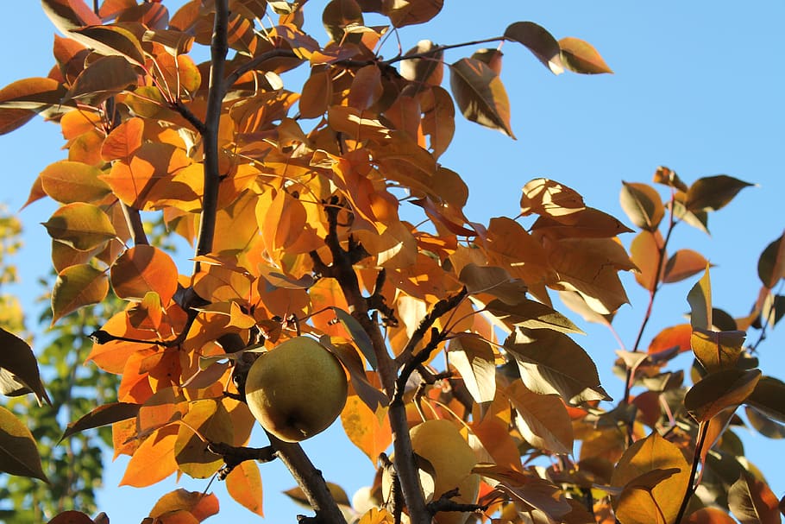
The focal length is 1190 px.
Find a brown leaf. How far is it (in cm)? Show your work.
Pixel: (480, 95)
Opposite edges: (457, 61), (511, 137)
Size in pixels = √((511 - 457)² + (137 - 61)²) = 93 px
Physical size ≈ 7.9 cm
Distance from the camera = focal length · physical size / size in pixels = 1190 · 7.9 / 93 = 101.1 cm
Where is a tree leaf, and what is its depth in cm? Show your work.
Pixel: (555, 365)
Opposite edges: (510, 336), (607, 400)
Size in pixels = √((607 - 510)² + (400 - 336)²) = 116 px
Physical size ≈ 8.2 cm
Distance from the camera = focal length · physical size / size in pixels = 1190 · 8.2 / 116 = 84.1 cm
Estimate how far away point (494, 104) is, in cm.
101.0
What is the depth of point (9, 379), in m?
0.79
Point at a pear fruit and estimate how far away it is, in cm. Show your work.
Pixel: (296, 389)
Opposite edges: (266, 429), (327, 350)
Size in pixels = √((327 - 266)² + (429 - 350)²) = 100 px
Physical size ≈ 6.5 cm
Distance from the camera = focal length · physical size / size in pixels = 1190 · 6.5 / 100 = 77.3 cm
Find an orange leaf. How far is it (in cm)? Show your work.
Pixel: (144, 274)
Opposite edges: (110, 273), (177, 275)
Size in pixels = √((177 - 110)² + (275 - 273)²) = 67 px
Physical size ≈ 4.8 cm
Distance from the camera = focal length · physical size / size in pixels = 1190 · 4.8 / 67 = 85.3 cm
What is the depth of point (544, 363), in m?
0.84
